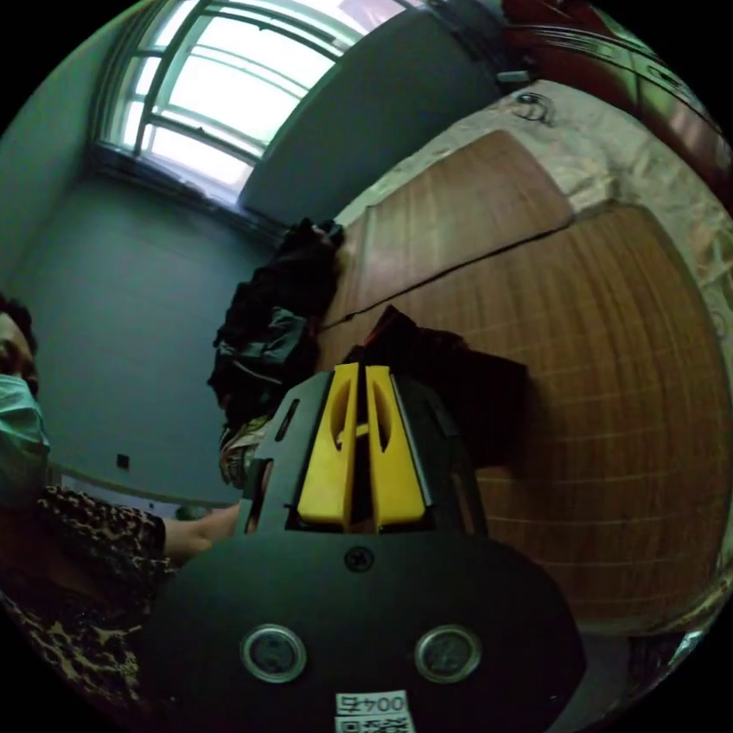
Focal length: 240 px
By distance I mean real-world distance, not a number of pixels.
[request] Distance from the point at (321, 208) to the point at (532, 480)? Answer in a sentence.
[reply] In the real scene, the point at (532, 480) and the point at (321, 208) are separated by 2.84 m, point to point.
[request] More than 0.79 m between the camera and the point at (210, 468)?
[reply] yes
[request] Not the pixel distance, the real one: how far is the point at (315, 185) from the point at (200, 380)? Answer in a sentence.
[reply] In the real scene, the point at (315, 185) and the point at (200, 380) are separated by 2.26 m, point to point.
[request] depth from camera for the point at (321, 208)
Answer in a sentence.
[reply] The distance from the camera to the point at (321, 208) comes out to 2.29 m.
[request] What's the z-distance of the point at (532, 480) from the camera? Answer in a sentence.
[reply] From where the picture was taken, the point at (532, 480) is about 0.35 m away.
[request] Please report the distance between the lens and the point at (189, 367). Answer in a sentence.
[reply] Relative to the camera, the point at (189, 367) sits at a depth of 2.03 m.
